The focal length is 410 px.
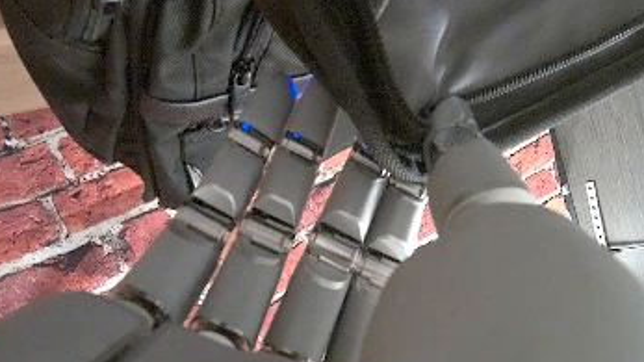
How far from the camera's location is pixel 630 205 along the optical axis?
6.153 feet

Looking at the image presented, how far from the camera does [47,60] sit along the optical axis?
0.243 metres

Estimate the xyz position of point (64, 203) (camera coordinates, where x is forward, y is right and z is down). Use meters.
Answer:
(0.573, -0.346, 0.032)

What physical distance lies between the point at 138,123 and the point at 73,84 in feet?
0.126

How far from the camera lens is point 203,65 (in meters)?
0.218

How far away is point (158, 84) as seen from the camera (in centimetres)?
22.3

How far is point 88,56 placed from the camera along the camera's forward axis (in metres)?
0.234

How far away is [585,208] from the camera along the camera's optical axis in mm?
2050

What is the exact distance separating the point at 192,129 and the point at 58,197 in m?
0.422

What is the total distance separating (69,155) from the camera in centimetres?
59.5

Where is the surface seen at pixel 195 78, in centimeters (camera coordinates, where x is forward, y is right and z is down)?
(22.3, -6.3, -4.6)

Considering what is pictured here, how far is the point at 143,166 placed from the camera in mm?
287

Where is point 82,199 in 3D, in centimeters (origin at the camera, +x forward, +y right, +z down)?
(58.3, -32.6, 2.8)

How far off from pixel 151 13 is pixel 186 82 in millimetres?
34

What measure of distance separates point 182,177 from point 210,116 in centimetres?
5.8

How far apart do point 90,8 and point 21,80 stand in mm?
386

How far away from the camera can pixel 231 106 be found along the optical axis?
9.73 inches
